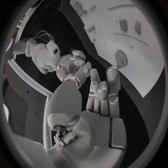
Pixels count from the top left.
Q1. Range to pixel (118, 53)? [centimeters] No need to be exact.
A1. I'd say 14 cm.

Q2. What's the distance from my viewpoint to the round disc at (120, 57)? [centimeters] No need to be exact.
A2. Approximately 14 cm.

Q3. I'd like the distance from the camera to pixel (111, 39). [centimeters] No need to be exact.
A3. It's roughly 14 cm from the lens.

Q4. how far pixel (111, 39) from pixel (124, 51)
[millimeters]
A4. Somewhere around 65 mm.

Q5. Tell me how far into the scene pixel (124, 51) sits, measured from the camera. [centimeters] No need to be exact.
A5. That's 12 cm.

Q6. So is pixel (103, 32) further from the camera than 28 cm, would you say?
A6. No

